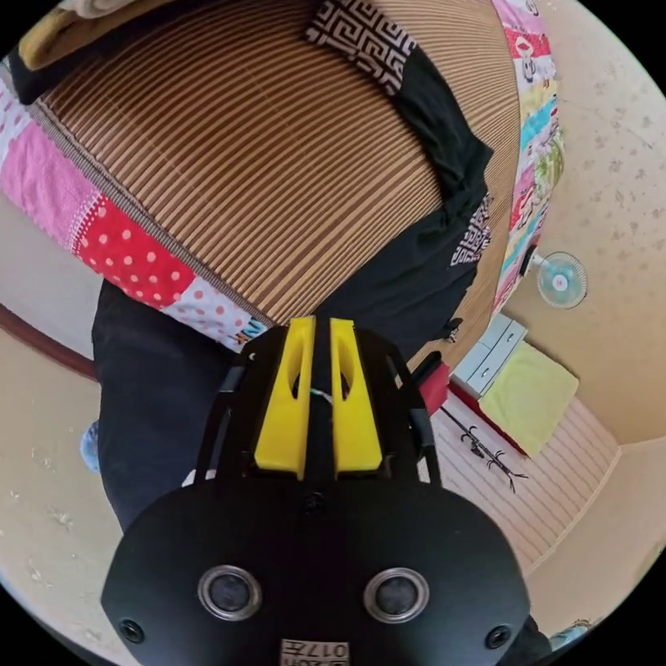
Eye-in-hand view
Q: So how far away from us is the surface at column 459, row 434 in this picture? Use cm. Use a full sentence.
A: Measured from the camera, the surface at column 459, row 434 is 232.1 centimetres away.
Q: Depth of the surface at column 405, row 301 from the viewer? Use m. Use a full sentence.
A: The surface at column 405, row 301 is at a depth of 0.538 metres.
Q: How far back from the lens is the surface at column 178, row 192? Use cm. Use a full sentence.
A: The surface at column 178, row 192 appears at a camera distance of 17.5 centimetres.
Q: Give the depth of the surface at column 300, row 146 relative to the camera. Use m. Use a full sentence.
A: The z-distance from the camera to the surface at column 300, row 146 is 0.215 metres.
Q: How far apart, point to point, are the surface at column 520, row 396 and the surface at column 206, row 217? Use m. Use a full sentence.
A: A string stretched from the surface at column 520, row 396 to the surface at column 206, row 217 would measure 2.908 metres.
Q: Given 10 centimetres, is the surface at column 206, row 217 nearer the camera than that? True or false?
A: False.
